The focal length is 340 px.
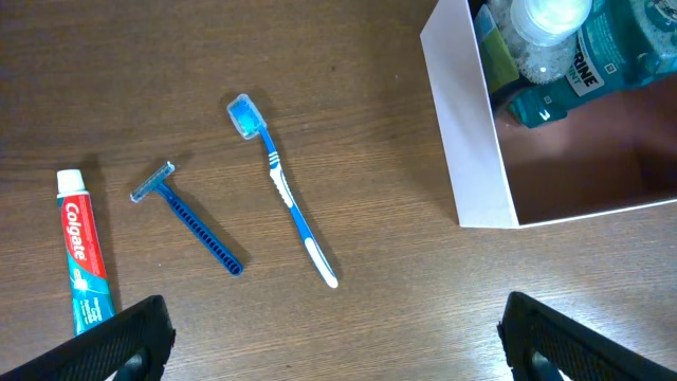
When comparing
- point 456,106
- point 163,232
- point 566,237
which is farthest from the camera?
point 566,237

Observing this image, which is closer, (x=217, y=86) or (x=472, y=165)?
(x=472, y=165)

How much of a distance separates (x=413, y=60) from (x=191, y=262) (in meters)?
0.278

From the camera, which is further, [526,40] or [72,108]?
[72,108]

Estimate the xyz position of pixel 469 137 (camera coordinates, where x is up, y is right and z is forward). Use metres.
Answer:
(0.040, 0.096, 0.256)

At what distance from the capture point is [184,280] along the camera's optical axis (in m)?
0.300

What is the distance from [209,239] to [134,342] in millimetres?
230

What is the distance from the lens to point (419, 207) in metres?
0.318

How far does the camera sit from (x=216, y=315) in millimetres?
299

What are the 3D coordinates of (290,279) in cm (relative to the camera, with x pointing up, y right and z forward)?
(-7.9, -4.4, 30.5)

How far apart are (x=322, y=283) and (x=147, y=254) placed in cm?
15.5

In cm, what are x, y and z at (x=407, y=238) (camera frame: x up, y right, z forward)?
(-4.4, 6.2, 31.5)

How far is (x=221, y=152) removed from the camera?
1.025 ft

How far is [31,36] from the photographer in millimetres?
313

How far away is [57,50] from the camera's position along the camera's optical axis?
31.3cm

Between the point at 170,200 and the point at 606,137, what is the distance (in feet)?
1.364

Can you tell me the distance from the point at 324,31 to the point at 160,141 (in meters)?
0.185

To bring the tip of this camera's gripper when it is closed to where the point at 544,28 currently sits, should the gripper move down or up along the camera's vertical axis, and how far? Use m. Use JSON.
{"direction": "up", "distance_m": 0.134}

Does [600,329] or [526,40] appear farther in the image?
[600,329]

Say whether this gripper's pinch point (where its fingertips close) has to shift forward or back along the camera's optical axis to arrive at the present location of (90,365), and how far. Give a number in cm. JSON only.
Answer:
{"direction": "back", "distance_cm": 3.0}

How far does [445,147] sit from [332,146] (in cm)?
10.5

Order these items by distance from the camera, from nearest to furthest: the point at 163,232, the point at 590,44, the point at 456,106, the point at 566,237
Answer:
1. the point at 590,44
2. the point at 456,106
3. the point at 163,232
4. the point at 566,237

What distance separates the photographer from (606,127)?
335 mm

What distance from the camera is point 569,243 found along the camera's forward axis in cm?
32.4

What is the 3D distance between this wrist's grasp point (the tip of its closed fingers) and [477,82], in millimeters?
202

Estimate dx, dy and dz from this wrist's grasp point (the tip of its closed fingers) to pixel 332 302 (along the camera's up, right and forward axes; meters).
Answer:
(-0.065, -0.006, 0.210)

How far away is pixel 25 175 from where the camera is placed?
11.82 inches
